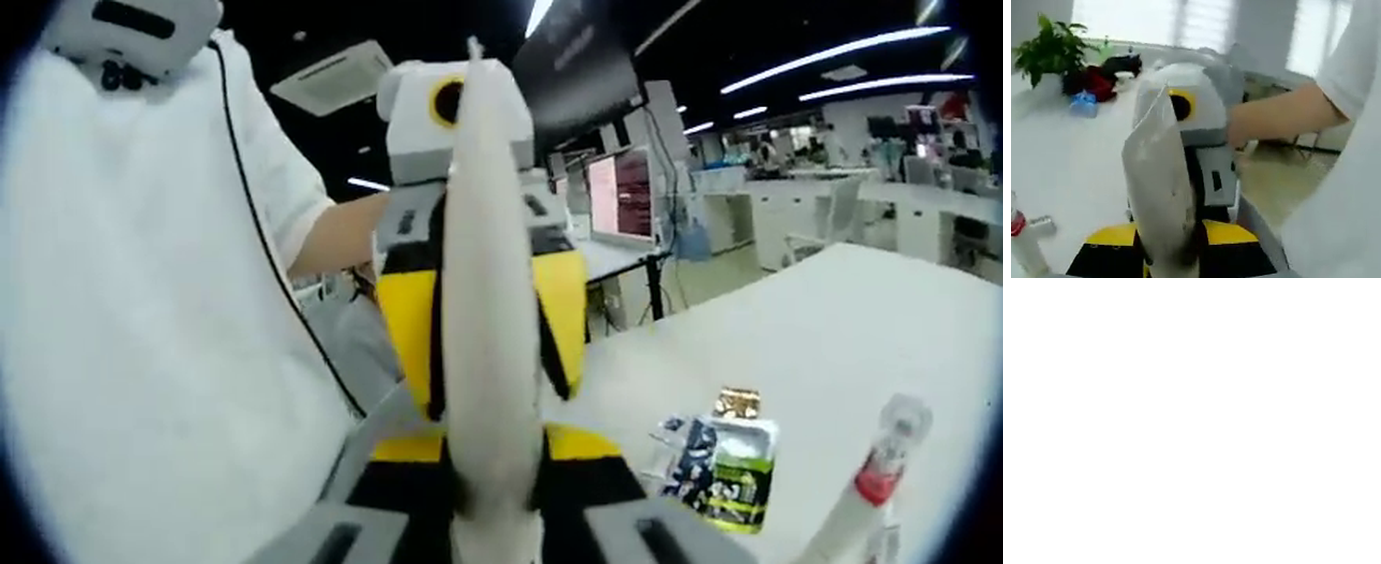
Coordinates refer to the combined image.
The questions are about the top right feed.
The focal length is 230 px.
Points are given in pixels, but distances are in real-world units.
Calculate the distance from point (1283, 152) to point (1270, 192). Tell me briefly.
Going straight from point (1283, 152) to point (1270, 192) covers 0.83 m.
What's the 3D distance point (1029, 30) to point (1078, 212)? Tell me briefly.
The straight-line distance between point (1029, 30) and point (1078, 212) is 2.44 m.
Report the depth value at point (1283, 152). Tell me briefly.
In camera coordinates, point (1283, 152) has a depth of 2.40 m.
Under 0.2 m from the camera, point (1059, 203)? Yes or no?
No
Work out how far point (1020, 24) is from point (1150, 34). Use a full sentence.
A straight line from point (1020, 24) to point (1150, 34) would be 1.53 m long.
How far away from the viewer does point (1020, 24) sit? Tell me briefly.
Point (1020, 24) sits 1.68 m from the camera.
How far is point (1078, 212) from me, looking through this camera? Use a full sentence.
Relative to the camera, point (1078, 212) sits at a depth of 0.39 m.
